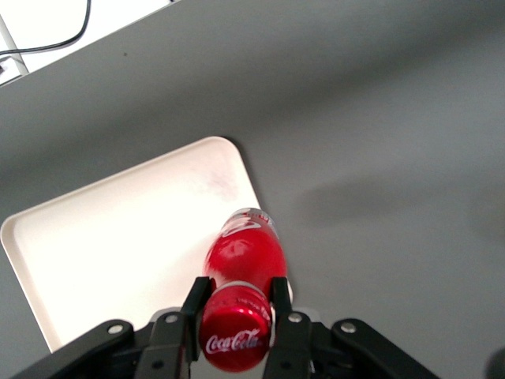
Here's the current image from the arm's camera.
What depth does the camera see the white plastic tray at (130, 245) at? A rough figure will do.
About 42 cm
